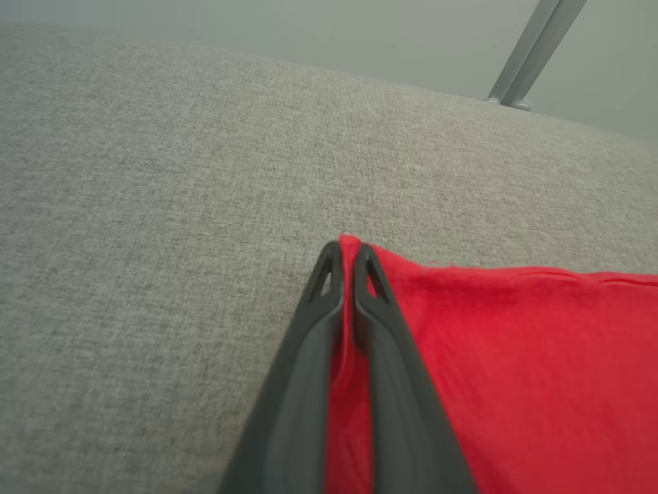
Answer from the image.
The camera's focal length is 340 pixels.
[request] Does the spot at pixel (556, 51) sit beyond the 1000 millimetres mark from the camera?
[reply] no
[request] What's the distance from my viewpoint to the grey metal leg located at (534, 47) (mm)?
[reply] 482 millimetres
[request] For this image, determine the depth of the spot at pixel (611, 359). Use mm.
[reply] 120 millimetres
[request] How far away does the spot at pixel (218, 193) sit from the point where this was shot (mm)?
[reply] 137 millimetres
